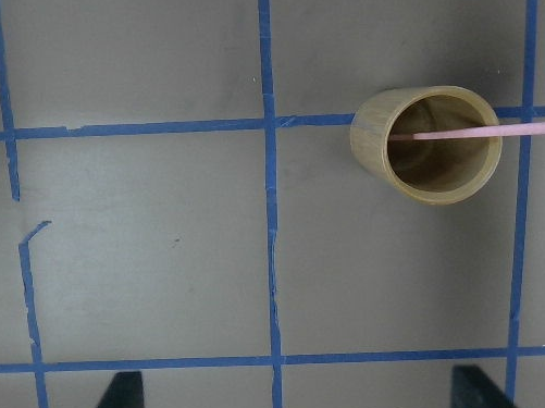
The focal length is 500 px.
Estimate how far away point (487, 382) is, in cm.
13.3
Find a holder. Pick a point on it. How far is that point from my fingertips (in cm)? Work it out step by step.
Where the fingertips would meet: at (294, 382), depth ≈ 16.0 cm
Holder: at (372, 140), depth ≈ 37.6 cm
Forward = object depth - fingertip depth = 37.6 - 16.0 = 21.6 cm
Right of the fingertips ≈ 7.3 cm
Down from the fingertips ≈ -9.9 cm
Distance = sqrt(forward^2 + right^2 + down^2) = sqrt(21.6^2 + 7.3^2 + (-9.9)^2) = 24.9 cm
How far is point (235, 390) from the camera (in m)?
0.523
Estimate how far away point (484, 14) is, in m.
0.451
